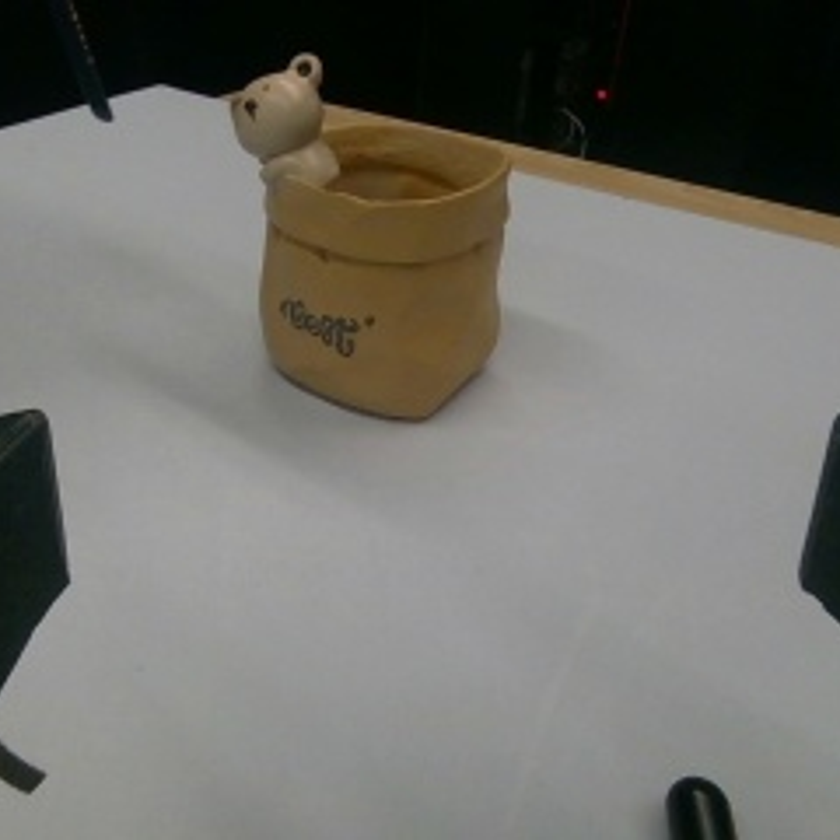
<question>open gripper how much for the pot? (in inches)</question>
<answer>2.9</answer>
